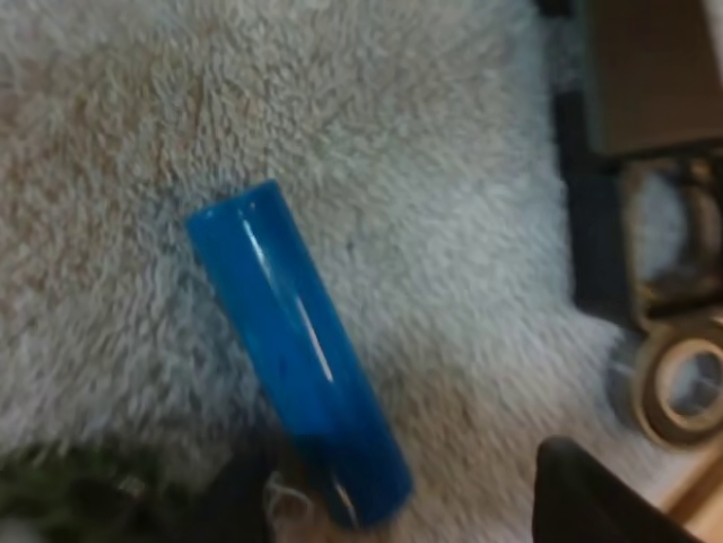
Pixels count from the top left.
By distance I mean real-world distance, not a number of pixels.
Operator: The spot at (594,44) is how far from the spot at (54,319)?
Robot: approximately 11.2 centimeters
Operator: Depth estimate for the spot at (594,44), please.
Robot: approximately 13.1 centimeters
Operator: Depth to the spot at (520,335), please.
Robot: approximately 14.9 centimeters
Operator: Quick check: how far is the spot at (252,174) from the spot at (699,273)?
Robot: approximately 9.7 centimeters
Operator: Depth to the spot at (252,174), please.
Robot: approximately 13.1 centimeters
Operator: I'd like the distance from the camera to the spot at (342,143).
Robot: approximately 13.5 centimeters
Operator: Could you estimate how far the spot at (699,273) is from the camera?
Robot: approximately 15.0 centimeters
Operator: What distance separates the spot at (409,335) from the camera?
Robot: approximately 14.3 centimeters
